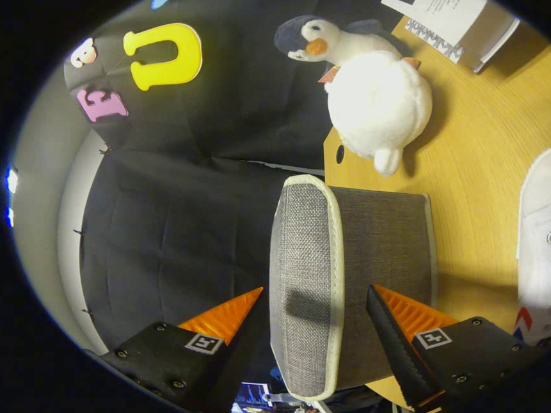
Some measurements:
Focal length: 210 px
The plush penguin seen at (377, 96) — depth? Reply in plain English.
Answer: About 206 mm from the camera.
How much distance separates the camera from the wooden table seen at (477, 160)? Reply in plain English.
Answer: I'd say 151 mm.
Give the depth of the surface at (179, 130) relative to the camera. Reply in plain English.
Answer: Somewhere near 841 mm.
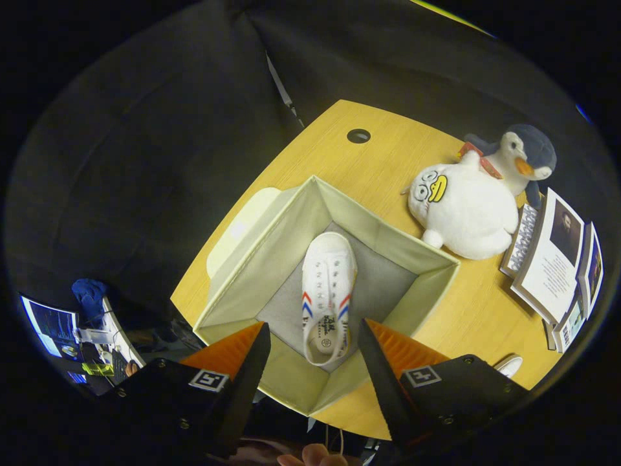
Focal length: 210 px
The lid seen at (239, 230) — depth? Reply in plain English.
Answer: About 440 mm from the camera.
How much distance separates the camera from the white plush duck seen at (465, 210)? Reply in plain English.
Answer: I'd say 234 mm.
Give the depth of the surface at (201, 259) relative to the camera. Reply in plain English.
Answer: Somewhere near 438 mm.
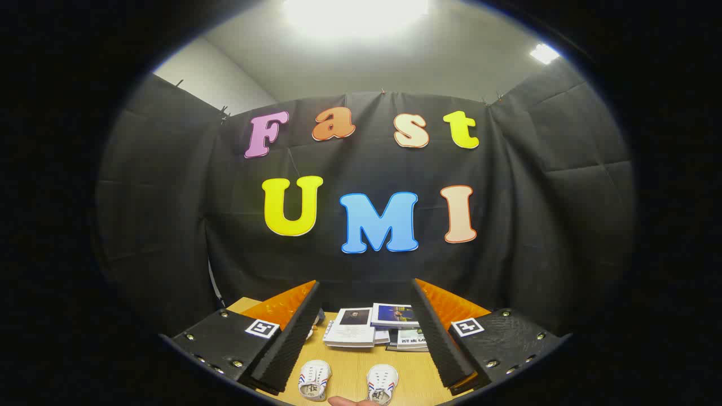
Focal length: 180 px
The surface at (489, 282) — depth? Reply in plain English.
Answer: About 777 mm from the camera.
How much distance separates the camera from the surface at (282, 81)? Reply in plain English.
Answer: I'd say 2086 mm.
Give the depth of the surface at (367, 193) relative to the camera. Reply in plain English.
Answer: Somewhere near 858 mm.
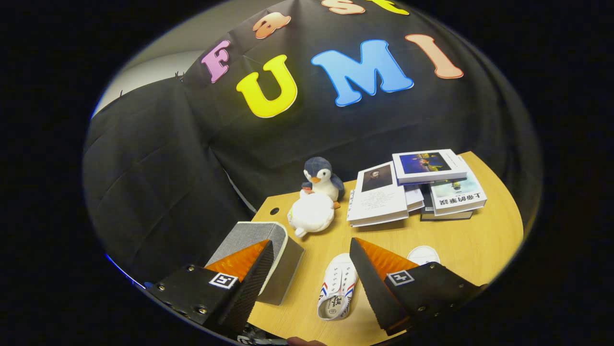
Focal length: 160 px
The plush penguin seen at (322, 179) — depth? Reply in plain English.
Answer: About 579 mm from the camera.
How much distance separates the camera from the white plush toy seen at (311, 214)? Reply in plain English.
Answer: I'd say 541 mm.
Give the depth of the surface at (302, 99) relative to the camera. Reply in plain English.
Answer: Somewhere near 619 mm.
